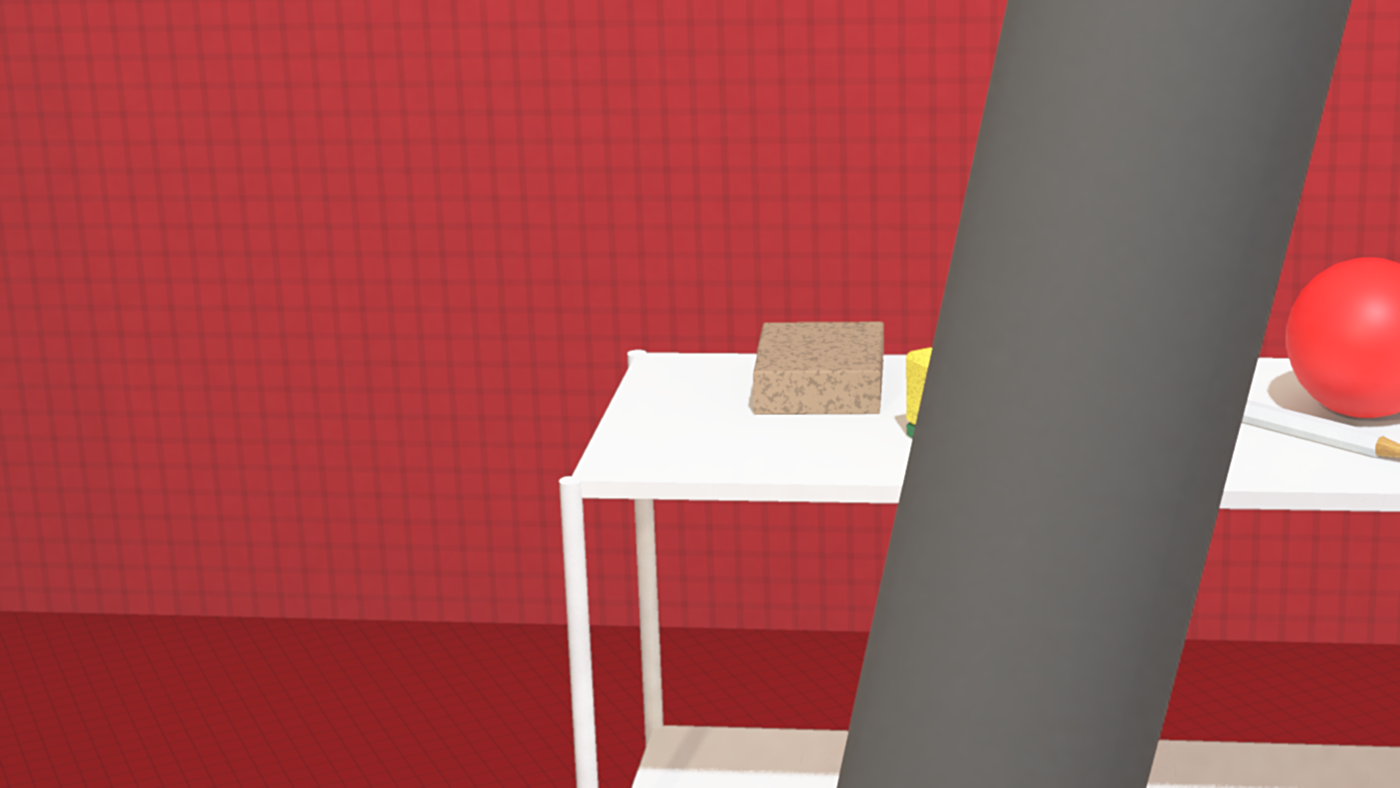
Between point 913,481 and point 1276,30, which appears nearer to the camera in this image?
point 1276,30

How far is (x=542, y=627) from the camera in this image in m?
3.287

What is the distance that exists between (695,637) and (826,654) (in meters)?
0.177

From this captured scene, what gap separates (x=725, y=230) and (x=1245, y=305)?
2.757m

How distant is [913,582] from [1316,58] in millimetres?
92

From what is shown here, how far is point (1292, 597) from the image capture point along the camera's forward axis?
3.144 m

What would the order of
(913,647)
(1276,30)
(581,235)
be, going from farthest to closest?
(581,235) > (913,647) > (1276,30)

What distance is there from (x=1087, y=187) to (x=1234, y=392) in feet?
0.125

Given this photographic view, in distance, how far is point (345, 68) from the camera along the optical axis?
309.2cm

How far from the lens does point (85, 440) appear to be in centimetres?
330.3

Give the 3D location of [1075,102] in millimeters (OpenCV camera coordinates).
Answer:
(49, -38, 332)

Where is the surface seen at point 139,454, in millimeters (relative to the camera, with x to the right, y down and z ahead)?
(-729, 79, 3299)

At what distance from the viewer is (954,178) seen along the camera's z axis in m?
3.032

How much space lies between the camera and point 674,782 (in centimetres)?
119.1

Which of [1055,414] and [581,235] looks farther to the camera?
[581,235]

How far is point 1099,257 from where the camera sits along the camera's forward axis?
33.5 cm

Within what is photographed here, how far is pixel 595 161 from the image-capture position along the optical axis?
10.127 ft

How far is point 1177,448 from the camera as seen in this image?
345 mm

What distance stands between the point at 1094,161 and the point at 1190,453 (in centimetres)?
4.4

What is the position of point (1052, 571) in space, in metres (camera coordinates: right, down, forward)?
(0.048, 0.024, 0.348)

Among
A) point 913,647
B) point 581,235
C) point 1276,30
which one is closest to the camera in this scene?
point 1276,30

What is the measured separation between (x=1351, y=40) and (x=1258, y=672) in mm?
766

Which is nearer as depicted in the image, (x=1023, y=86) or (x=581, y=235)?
(x=1023, y=86)
